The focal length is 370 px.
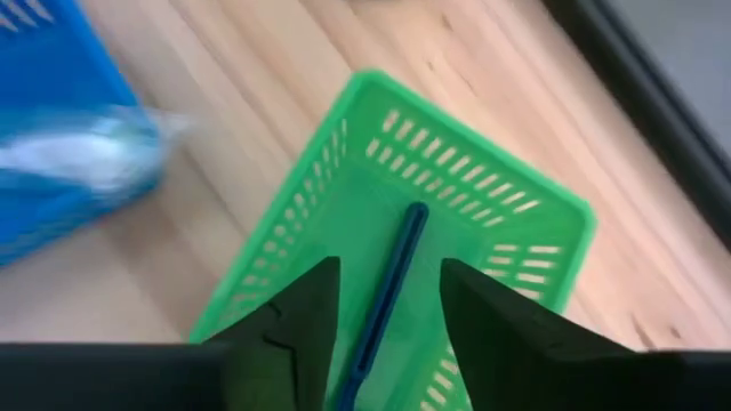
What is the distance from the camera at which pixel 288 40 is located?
19.7 cm

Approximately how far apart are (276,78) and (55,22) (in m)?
0.102

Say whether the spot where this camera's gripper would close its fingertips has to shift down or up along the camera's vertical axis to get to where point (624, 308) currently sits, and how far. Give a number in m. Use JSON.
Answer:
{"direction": "down", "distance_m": 0.040}

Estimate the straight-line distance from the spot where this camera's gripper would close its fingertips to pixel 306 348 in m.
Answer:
0.047

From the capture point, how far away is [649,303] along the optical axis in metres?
0.215

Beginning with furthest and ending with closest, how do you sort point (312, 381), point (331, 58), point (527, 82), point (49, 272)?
point (527, 82) → point (331, 58) → point (49, 272) → point (312, 381)

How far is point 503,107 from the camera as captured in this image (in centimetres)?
21.6

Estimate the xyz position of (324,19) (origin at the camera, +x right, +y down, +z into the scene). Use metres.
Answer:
(-0.020, -0.103, 0.203)

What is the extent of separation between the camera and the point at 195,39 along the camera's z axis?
188 millimetres

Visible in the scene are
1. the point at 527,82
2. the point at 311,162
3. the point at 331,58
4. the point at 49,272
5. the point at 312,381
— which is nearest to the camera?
the point at 312,381

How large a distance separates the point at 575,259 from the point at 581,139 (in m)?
0.111

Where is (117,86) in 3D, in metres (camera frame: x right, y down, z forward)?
(-0.081, -0.040, 0.122)

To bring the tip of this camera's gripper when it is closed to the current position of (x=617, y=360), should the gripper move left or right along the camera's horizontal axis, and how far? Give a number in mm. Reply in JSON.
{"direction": "right", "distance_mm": 19}

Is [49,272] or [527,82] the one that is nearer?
[49,272]

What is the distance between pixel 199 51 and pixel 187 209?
0.081 m

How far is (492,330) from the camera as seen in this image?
7.2 cm

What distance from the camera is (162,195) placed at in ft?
0.570

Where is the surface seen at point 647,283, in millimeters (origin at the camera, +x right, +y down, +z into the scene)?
(168, 45, 216)

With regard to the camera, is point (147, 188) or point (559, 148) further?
point (559, 148)

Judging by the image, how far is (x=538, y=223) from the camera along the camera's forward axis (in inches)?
6.39

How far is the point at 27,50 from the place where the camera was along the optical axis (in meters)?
0.169

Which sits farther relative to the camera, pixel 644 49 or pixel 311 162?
pixel 644 49

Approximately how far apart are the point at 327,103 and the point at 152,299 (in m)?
0.126

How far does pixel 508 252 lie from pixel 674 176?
0.466ft

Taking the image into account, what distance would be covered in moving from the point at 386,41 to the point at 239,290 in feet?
0.512

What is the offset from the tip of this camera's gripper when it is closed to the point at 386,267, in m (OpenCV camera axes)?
(0.002, 0.012, 0.076)

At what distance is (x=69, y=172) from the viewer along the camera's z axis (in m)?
0.111
